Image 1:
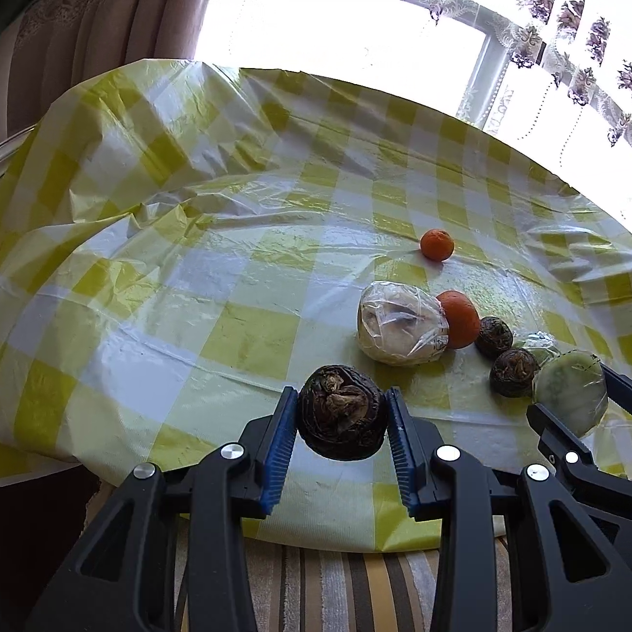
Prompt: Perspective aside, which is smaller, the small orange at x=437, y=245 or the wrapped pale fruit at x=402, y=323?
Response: The small orange

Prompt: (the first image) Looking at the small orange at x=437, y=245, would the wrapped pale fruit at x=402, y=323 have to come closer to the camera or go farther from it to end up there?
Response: Farther

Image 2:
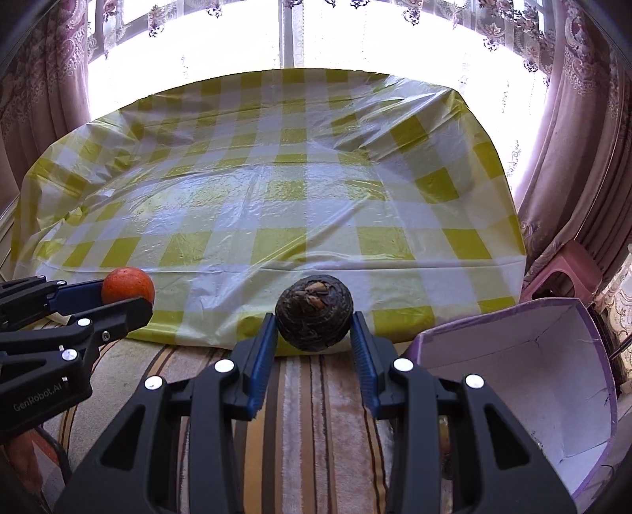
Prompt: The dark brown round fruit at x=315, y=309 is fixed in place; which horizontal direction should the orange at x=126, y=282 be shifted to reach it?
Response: Right

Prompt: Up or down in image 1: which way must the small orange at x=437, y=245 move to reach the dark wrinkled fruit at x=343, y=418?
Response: Down

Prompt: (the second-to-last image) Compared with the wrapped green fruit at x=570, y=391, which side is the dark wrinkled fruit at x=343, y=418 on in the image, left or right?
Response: Left

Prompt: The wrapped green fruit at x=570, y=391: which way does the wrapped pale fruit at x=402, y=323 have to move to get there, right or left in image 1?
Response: Right

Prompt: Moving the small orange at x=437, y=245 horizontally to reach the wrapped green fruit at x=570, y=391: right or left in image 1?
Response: Right

